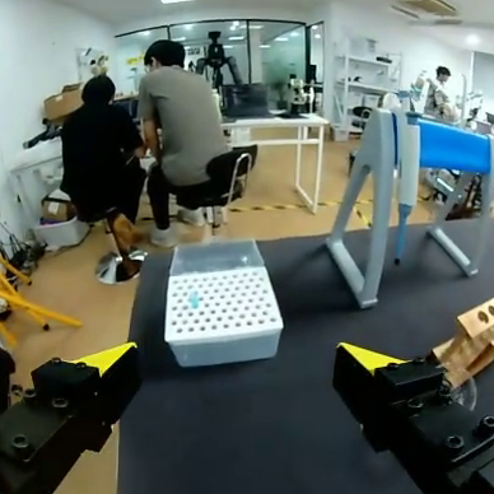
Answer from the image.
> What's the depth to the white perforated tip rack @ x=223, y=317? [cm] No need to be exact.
Its depth is about 30 cm.
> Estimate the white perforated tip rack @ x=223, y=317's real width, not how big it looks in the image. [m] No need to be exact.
0.13 m or so.
